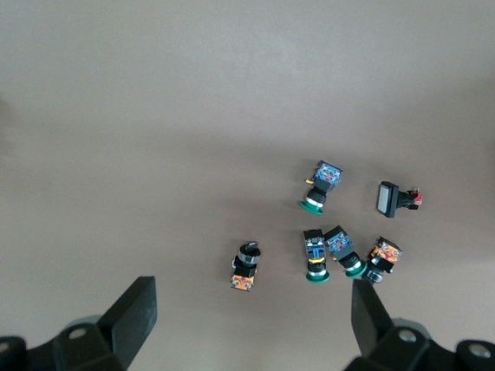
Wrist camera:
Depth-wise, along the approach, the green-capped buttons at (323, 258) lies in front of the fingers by 13.5 in.
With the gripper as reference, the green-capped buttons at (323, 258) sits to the right.
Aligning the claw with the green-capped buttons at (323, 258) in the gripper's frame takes 3.3 in to the right and 5.0 in down.
